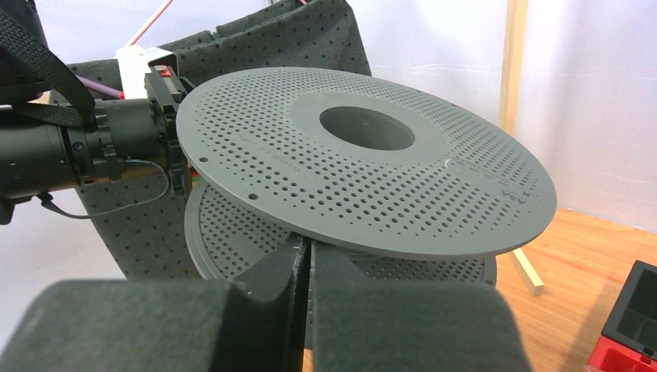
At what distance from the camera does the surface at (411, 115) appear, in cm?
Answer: 21.0 cm.
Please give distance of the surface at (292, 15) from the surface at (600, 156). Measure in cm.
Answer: 49.2 cm.
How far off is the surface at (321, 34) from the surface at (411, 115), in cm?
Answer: 30.9 cm.
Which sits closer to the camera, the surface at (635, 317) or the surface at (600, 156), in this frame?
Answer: The surface at (635, 317).
